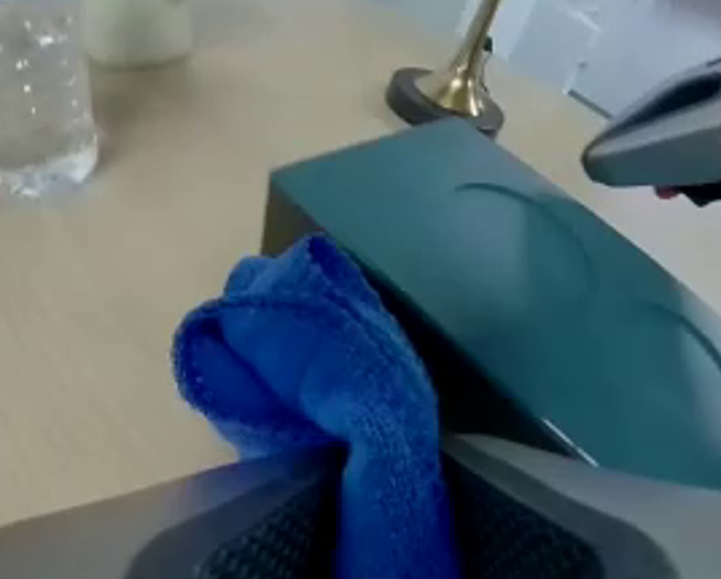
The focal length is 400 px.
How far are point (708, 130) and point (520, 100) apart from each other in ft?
1.43

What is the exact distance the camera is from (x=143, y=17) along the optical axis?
282 mm

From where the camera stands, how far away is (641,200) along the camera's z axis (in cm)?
42.5

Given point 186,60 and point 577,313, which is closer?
point 577,313

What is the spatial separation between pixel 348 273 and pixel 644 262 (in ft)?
0.61

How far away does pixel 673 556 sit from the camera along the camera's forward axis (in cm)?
4.6

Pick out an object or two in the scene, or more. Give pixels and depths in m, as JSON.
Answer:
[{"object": "teal tray", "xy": [582, 302], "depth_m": 0.165}, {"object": "blue cloth", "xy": [313, 354], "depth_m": 0.104}]

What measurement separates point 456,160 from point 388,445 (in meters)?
0.17

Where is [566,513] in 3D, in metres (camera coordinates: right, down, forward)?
(0.036, 0.041, 0.065)

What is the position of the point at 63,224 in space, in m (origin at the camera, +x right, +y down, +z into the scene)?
(-0.166, -0.032, 0.197)

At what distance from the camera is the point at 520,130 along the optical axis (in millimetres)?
449

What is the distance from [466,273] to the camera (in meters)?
0.16

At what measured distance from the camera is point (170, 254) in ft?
0.68

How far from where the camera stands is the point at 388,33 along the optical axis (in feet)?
1.84

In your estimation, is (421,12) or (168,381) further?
(421,12)

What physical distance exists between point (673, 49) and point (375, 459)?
5.36 m

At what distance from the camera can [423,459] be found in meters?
0.09
